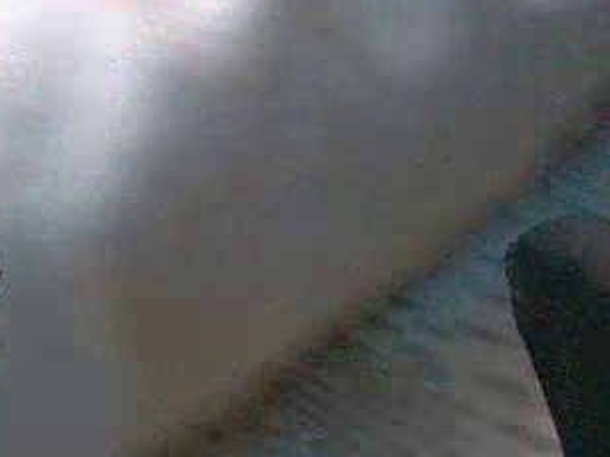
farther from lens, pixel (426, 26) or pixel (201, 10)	pixel (426, 26)
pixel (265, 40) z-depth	15.2 cm
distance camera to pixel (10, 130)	12.5 cm
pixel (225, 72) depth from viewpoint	14.6 cm
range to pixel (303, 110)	16.1 cm
